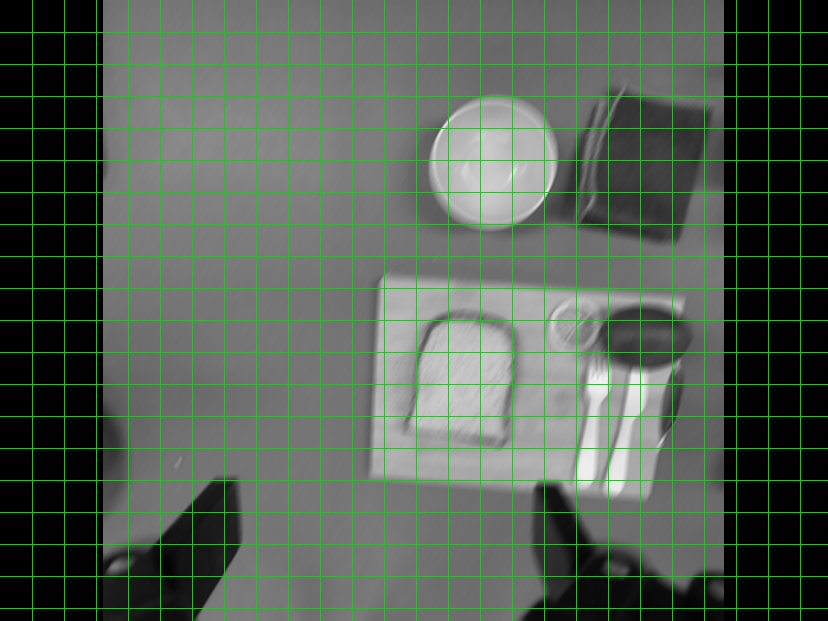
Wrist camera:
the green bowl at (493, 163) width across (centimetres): 12.0
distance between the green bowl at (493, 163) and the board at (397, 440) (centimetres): 32.5
